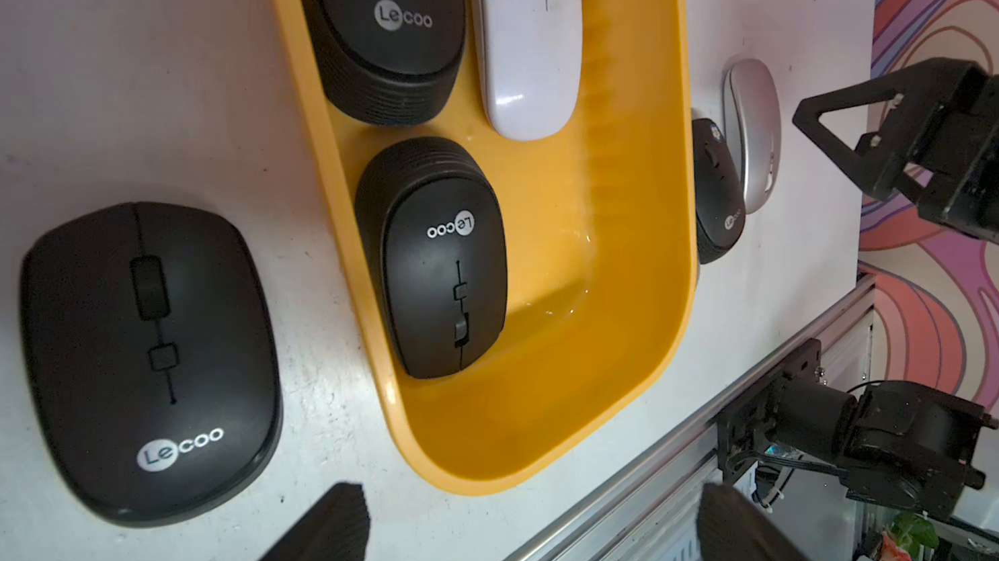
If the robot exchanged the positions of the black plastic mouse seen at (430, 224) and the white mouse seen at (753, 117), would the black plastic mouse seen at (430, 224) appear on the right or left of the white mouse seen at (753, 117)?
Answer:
right
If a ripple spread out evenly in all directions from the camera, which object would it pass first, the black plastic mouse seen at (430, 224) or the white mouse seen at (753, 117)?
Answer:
the black plastic mouse
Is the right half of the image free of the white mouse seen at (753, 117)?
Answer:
no
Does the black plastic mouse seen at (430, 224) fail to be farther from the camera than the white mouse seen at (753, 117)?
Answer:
yes
